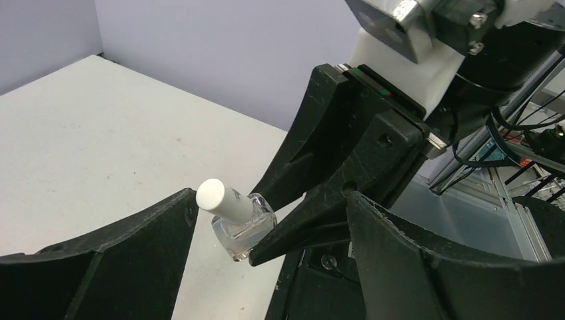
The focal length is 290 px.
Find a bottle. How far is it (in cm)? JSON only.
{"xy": [244, 221], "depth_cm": 15.3}
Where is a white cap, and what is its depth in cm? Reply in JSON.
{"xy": [220, 200], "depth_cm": 13.2}
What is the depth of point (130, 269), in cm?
8.5
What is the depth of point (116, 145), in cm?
60.9
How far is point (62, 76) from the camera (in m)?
0.719
